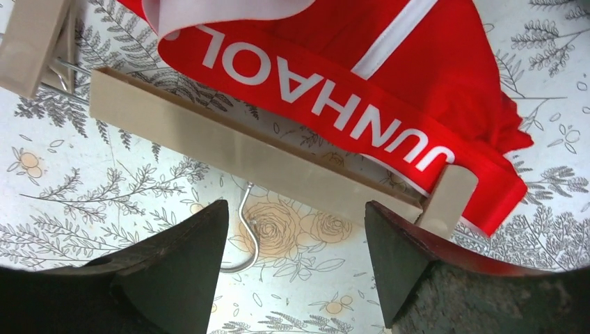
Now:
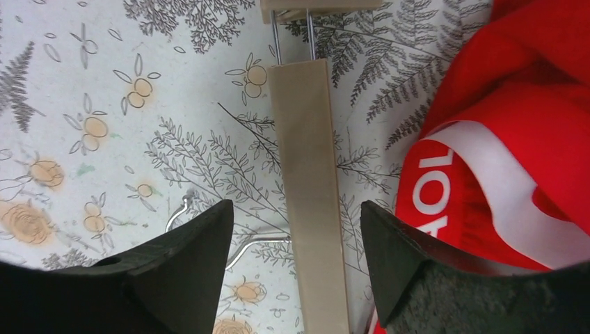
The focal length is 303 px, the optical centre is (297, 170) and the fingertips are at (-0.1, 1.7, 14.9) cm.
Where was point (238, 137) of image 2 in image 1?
[50, 210]
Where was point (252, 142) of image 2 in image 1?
[64, 210]
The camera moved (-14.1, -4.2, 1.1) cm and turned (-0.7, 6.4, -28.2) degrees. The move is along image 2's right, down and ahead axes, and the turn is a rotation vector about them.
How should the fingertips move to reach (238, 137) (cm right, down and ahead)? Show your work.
Same point in image 1: (50, 210)
Lens distortion: small
With the camera's turn undone = (50, 210) rotated by (0.7, -6.4, 28.2) degrees = (1, 67)
Shift in x = 1 - 238 = -237 px
Pixels from centre = 1 - 297 = -296 px
Depth = (focal length * move right - pixels from centre * move ahead) / shift = (303 * (-14.1) - (-296) * 1.1) / (-237) = (-4272.3 - (-325.6)) / (-237) = -3946.7 / (-237) = 16.7 cm
Right of the camera = (x - centre x) * depth / focal length = (238 - 297) * 16.7 / 303 = -3.3 cm
Down from the camera = (y - centre y) * depth / focal length = (137 - 170) * 16.7 / 303 = -1.8 cm
From the fingertips = (right, down, depth) - fingertips = (-3.3, -1.8, 16.7) - (-0.1, 1.7, 14.9) = (-3.2, -3.5, 1.8) cm
Between the fingers? no
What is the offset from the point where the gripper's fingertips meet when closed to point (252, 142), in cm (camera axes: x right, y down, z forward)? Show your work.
Same point in image 1: (64, 210)
Lens distortion: small
With the camera's turn undone = (64, 210) rotated by (0.7, -6.4, 28.2) degrees = (17, 75)
Shift in x = 17 - 252 = -235 px
Pixels from centre = 17 - 297 = -280 px
Depth = (focal length * move right - pixels from centre * move ahead) / shift = (303 * (-14.1) - (-280) * 1.1) / (-235) = (-4272.3 - (-308)) / (-235) = -3964.3 / (-235) = 16.9 cm
Right of the camera = (x - centre x) * depth / focal length = (252 - 297) * 16.9 / 303 = -2.5 cm
Down from the camera = (y - centre y) * depth / focal length = (142 - 170) * 16.9 / 303 = -1.6 cm
From the fingertips = (right, down, depth) - fingertips = (-2.5, -1.6, 16.9) - (-0.1, 1.7, 14.9) = (-2.4, -3.3, 2.0) cm
Between the fingers? no
